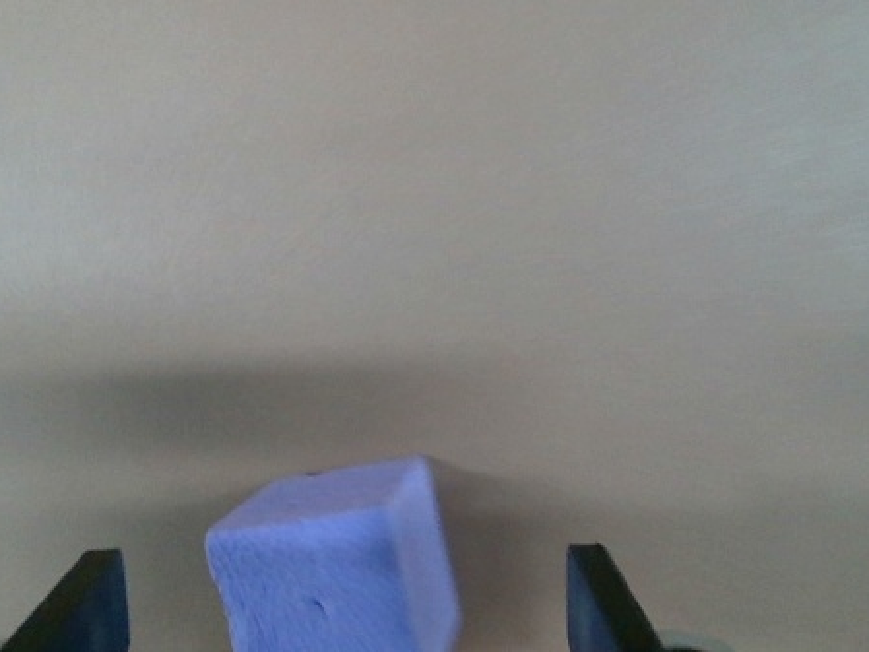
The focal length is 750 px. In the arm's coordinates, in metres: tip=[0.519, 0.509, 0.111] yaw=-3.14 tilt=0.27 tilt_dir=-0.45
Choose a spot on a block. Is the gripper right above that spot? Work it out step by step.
Block: pixel (330, 561)
Going straight down, the gripper lands at: (381, 517)
Error right in the image ≈ -0.013 m
Error up in the image ≈ -0.012 m
Image right, in the arm's axes = (cos(yaw), sin(yaw)) = (cos(-3.14), sin(-3.14)) = (-1.000, -0.002)
Image up, in the arm's axes = (-sin(yaw), cos(yaw)) = (0.002, -1.000)
Move = error right × image right + error up × image up = -0.013 × (-1.000, -0.002) + (-0.012) × (0.002, -1.000) = (0.013, 0.012) m
New position = tip + move = (0.519, 0.509) + (0.013, 0.012) = (0.532, 0.521) m
Length of the move = √(0.013² + 0.012²) = 0.018 m
Lined up (within 0.02 m)? 0.018 < 0.02, so yes
